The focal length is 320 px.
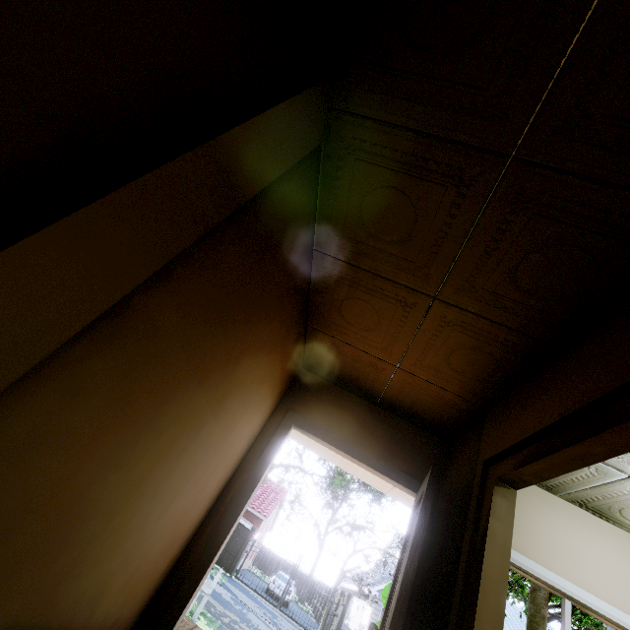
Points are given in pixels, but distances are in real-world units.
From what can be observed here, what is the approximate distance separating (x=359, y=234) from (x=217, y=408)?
154 centimetres

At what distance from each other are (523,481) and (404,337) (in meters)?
1.26

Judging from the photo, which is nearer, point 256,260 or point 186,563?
point 256,260

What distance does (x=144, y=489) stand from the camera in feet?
5.57

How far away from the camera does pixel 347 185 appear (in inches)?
78.6

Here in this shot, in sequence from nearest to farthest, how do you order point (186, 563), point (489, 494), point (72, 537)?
point (72, 537) < point (489, 494) < point (186, 563)

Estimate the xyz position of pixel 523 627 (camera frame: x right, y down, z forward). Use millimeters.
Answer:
(17680, 26541, 26750)

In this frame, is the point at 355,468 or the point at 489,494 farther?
the point at 355,468

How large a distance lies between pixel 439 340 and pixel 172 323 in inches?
79.0

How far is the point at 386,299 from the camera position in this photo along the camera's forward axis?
2.51 m

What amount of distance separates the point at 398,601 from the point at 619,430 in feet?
5.33

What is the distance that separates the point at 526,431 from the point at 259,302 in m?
1.93

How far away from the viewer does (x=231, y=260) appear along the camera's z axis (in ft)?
5.08

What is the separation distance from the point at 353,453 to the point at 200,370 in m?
2.28

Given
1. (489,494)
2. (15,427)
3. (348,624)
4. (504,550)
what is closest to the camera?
(15,427)

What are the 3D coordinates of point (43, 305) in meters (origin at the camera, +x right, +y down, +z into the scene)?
(-0.68, -0.02, 0.79)

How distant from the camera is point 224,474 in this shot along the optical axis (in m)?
2.89

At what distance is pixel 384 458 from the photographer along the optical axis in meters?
3.37

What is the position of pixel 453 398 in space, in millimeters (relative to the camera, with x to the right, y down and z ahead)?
(1300, 782, 2961)

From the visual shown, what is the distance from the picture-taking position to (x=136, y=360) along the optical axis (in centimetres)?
124

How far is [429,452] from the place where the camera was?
11.3 ft

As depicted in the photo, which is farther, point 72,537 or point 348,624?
point 348,624

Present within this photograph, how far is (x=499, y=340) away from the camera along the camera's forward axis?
2.25m
